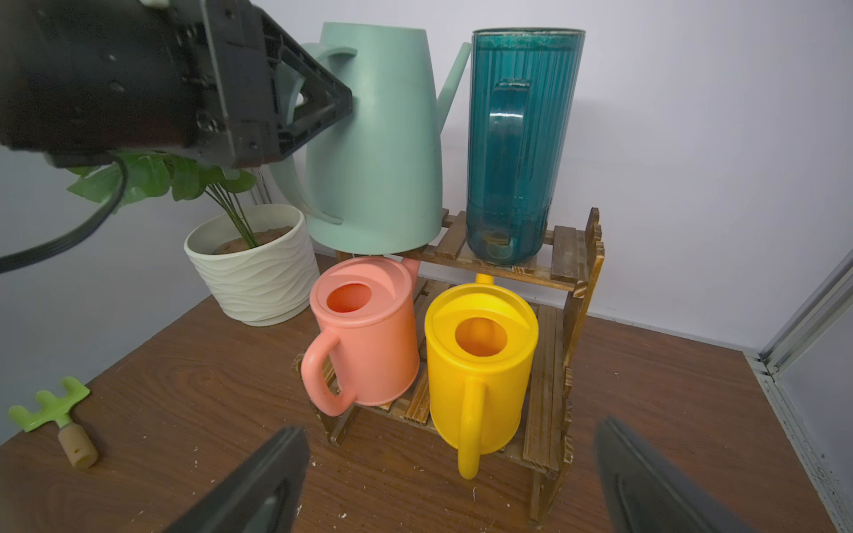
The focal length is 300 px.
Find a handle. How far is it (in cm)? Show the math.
Position in the image: (475, 387)
Edges: (466, 479), (475, 378)
Span in pixels = sqrt((475 - 466)**2 + (479 - 378)**2) = 101 px
Real span ~ 7.8 cm
Distance = focal length * real span / span in pixels = 300 * 7.8 / 101 = 23.2 cm
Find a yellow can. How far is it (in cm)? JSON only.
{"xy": [481, 328], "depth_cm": 25.4}
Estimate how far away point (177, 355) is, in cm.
57.9
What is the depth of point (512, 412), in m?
0.255
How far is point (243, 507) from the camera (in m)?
0.067
